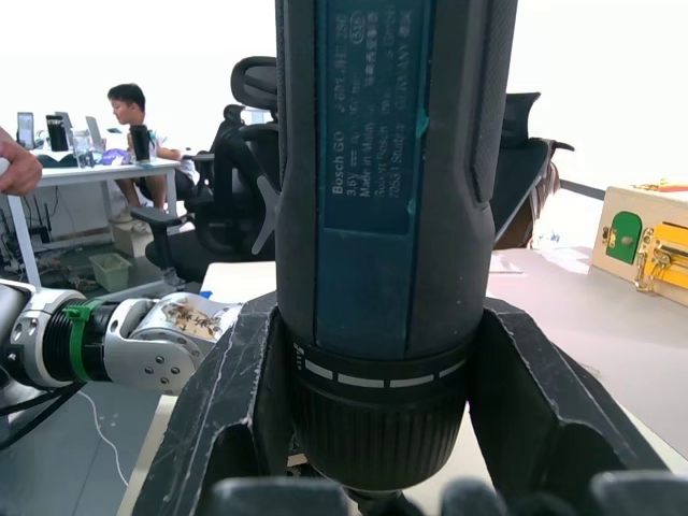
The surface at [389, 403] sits 7.1 cm from the camera.
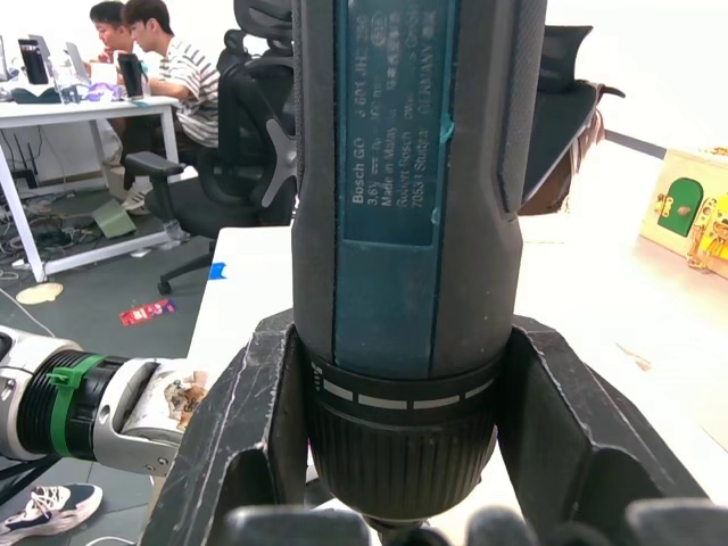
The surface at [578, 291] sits 52.1 cm from the camera.
